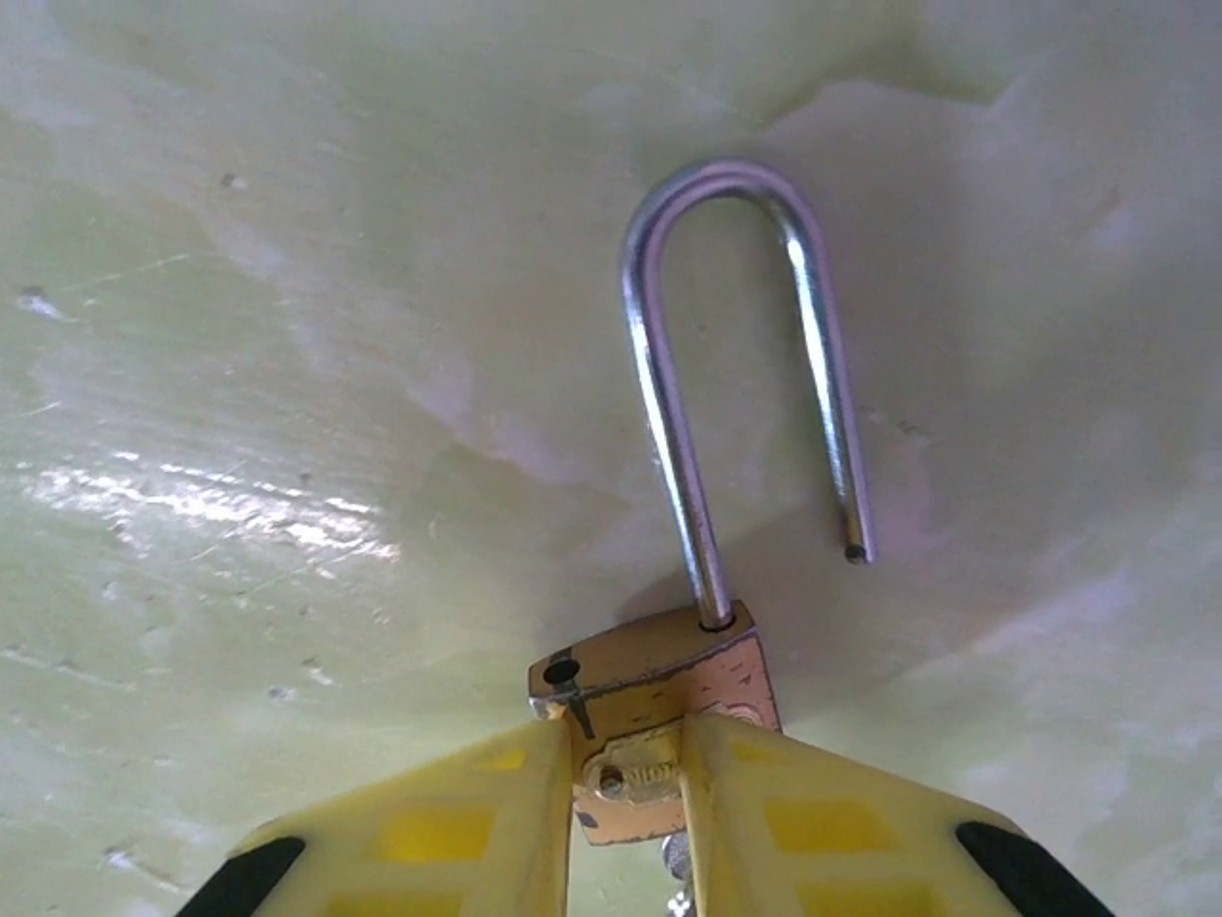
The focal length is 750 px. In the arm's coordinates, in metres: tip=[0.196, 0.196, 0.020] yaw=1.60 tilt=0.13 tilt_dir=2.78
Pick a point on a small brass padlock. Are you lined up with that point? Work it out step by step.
Small brass padlock: pixel (631, 682)
Where the gripper would land: (629, 741)
Error right in the image ≈ 0.000 m
Error up in the image ≈ 0.009 m
Image right, in the arm's axes = (cos(yaw), sin(yaw)) = (cos(1.60), sin(1.60)) = (-0.029, 1.000)
Image up, in the arm's axes = (-sin(yaw), cos(yaw)) = (-1.000, -0.029)
Move = error right · image right + error up · image up = 0.000 · (-0.029, 1.000) + 0.009 · (-1.000, -0.029) = (-0.009, 0.000) m
Target = tip + move = (0.196, 0.196) + (-0.009, 0.000) = (0.187, 0.196) m
Length of the move = √((-0.009)² + 0.000²) = 0.009 m
Lined up (within 0.02 m)? 0.009 < 0.02, so yes
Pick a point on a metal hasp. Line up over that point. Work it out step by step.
Metal hasp: pixel (711, 180)
Where the gripper would land: (629, 741)
Error right in the image ≈ 0.011 m
Error up in the image ≈ 0.068 m
Image right, in the arm's axes = (cos(yaw), sin(yaw)) = (cos(1.60), sin(1.60)) = (-0.029, 1.000)
Image up, in the arm's axes = (-sin(yaw), cos(yaw)) = (-1.000, -0.029)
Move = error right · image right + error up · image up = 0.011 · (-0.029, 1.000) + 0.068 · (-1.000, -0.029) = (-0.068, 0.009) m
Target = tip + move = (0.196, 0.196) + (-0.068, 0.009) = (0.128, 0.205) m
Length of the move = √((-0.068)² + 0.009²) = 0.069 m
Lined up before moving (within 0.02 m)? 0.069 ≥ 0.02, so no
